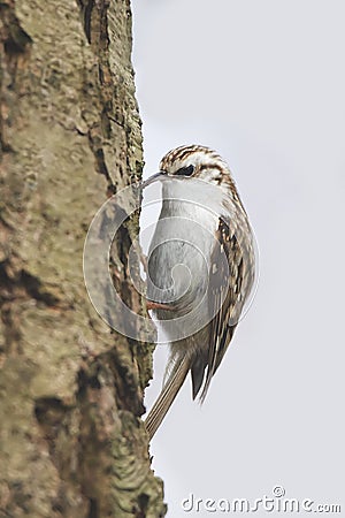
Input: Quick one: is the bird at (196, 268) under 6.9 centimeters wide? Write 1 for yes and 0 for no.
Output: 1
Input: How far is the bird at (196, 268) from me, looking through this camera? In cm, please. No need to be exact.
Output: 47
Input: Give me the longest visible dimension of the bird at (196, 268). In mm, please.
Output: 112
